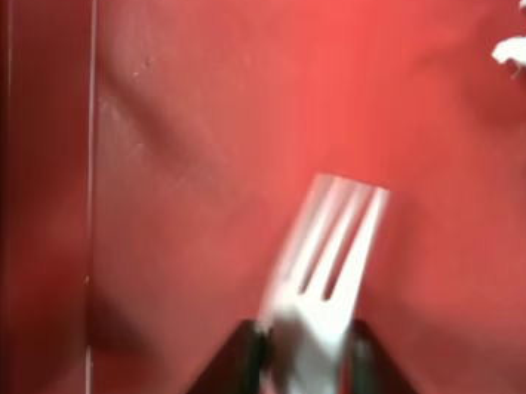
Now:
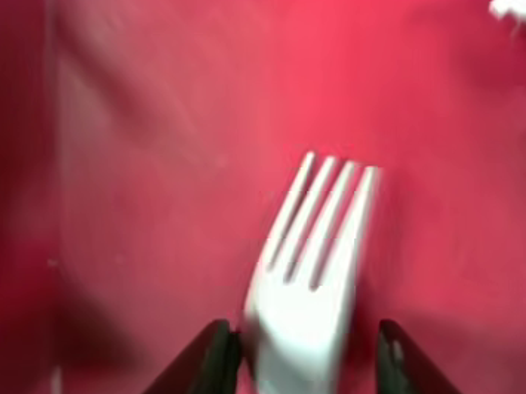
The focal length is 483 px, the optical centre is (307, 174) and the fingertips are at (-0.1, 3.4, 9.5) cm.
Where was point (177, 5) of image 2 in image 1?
[209, 47]
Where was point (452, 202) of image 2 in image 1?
[457, 224]
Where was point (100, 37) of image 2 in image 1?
[137, 76]
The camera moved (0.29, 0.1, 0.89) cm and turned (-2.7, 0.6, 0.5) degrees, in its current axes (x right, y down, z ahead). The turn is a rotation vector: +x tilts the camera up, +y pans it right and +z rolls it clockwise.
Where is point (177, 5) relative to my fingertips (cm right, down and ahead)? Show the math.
Match in image 1: (209, 47)
Lens distortion: small
With the camera's turn undone = (209, 47) rotated by (2.7, -0.6, -0.5) degrees = (201, 23)
Disparity in x = 201 − 177 = 24 px
Pixels from centre = 201 − 307 = -106 px
Depth = (focal length × move right − pixels from centre × move ahead) ÷ disparity = (483 × 0.29 − (-106) × 0.89) ÷ 24 = (140.07 − (-94.34)) ÷ 24 = 234.41 ÷ 24 = 9.8 cm
Right of the camera = (x − centre x) × depth ÷ focal length = (177 − 307) × 9.8 ÷ 483 = -2.6 cm
Down from the camera = (y − centre y) × depth ÷ focal length = (5 − 174) × 9.8 ÷ 483 = -3.4 cm
From the fingertips = (right, down, depth) − fingertips = (-2.6, -3.4, 9.8) − (-0.1, 3.4, 9.5) = (-2.5, -6.8, 0.3) cm
Would closing now pinch that exact spot? no
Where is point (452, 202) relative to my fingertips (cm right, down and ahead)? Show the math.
Match in image 1: (457, 224)
Lens distortion: small
With the camera's turn undone = (457, 224) rotated by (2.7, -0.6, -0.5) degrees = (451, 200)
Disparity in y = 200 − 202 = -2 px, too small to triangulate
Depth by eye ≈ 9.8 cm
Right of the camera = (x − centre x) × depth ÷ focal length = (452 − 307) × 9.8 ÷ 483 = 2.9 cm
Down from the camera = (y − centre y) × depth ÷ focal length = (202 − 174) × 9.8 ÷ 483 = 0.6 cm
From the fingertips = (right, down, depth) − fingertips = (2.9, 0.6, 9.8) − (-0.1, 3.4, 9.5) = (3.0, -2.8, 0.3) cm
Would closing now pinch that exact spot? no
